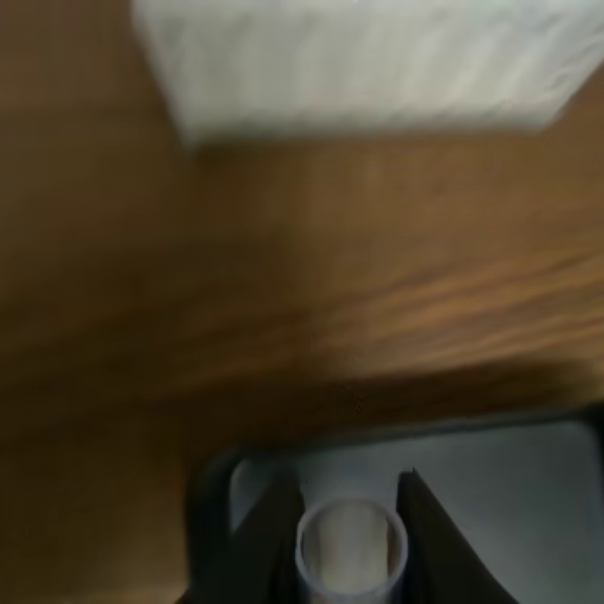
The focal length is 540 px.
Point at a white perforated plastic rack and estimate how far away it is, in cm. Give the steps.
Position in the image: (275, 67)
Edge pixels: (155, 71), (593, 71)
Span in pixels = 593 - 155 = 438 px
Actual span ~ 18.5 cm
Distance = focal length * actual span / span in pixels = 540 * 18.5 / 438 = 22.8 cm
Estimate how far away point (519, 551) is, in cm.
23.5
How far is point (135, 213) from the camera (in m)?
0.252
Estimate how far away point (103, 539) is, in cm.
22.1
